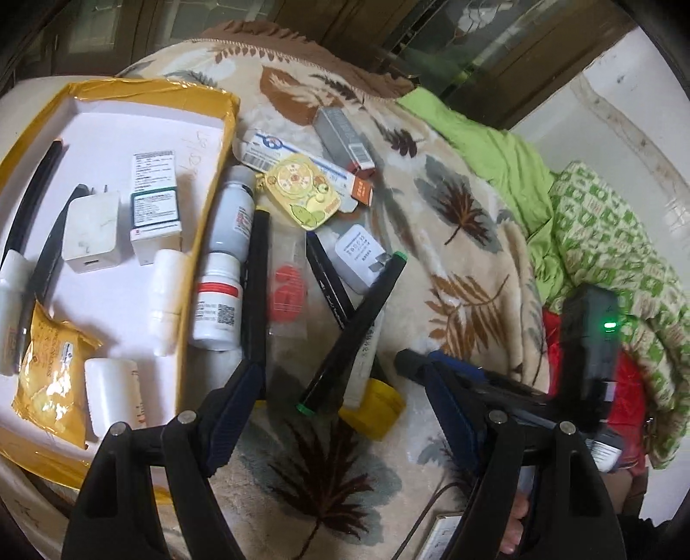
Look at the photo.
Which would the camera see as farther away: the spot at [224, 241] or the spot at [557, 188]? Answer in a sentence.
Looking at the spot at [224, 241] and the spot at [557, 188], the one further back is the spot at [557, 188].
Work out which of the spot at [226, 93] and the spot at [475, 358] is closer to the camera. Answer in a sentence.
In the depth comparison of the spot at [226, 93] and the spot at [475, 358], the closer one is the spot at [226, 93].
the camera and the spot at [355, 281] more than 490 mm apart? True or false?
false
